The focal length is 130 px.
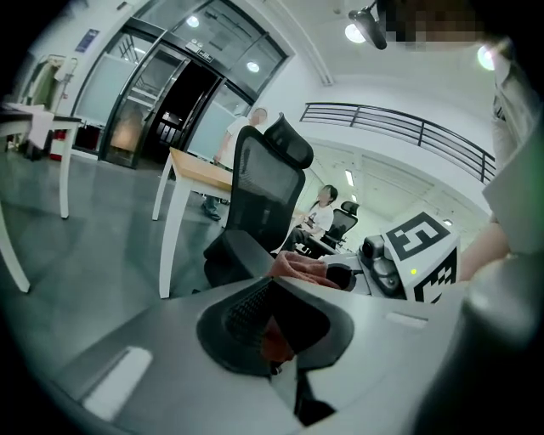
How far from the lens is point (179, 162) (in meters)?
0.405

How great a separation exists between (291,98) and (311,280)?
4.132 m

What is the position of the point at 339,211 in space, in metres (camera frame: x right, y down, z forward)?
(1.025, -0.076, 1.810)

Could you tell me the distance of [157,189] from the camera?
1.579 meters

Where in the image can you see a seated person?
[322, 217]

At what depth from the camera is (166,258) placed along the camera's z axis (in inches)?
18.32

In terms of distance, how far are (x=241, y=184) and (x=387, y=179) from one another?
4.066m

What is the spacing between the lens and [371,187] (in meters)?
3.744

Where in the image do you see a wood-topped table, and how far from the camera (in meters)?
[200,174], 0.399 meters

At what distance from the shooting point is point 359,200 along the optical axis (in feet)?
17.576

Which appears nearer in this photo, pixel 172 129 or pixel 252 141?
pixel 252 141

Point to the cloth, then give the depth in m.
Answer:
(302,265), 0.139 m

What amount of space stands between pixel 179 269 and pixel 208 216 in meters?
1.135

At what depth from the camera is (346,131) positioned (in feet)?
7.447

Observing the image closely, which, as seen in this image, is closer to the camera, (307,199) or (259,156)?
(259,156)

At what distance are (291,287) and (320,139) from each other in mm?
3436

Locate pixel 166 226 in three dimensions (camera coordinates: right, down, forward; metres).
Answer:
(-0.424, 0.042, 0.432)

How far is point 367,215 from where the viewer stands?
17.081 ft

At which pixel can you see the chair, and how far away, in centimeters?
[263,191], 56.3 centimeters

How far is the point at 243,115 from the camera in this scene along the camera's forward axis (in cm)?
261.3

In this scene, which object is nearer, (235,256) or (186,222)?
(235,256)
